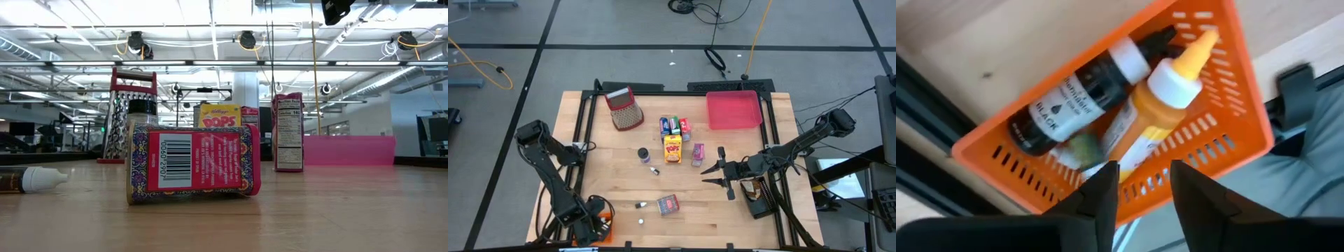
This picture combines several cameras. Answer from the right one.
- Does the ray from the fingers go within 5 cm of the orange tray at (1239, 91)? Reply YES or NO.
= NO
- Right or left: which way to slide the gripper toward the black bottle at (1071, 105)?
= left
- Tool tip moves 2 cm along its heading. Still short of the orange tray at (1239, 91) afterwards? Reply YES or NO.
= YES
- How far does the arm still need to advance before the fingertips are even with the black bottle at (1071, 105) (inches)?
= 1.5
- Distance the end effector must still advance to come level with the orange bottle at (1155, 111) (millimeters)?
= 26
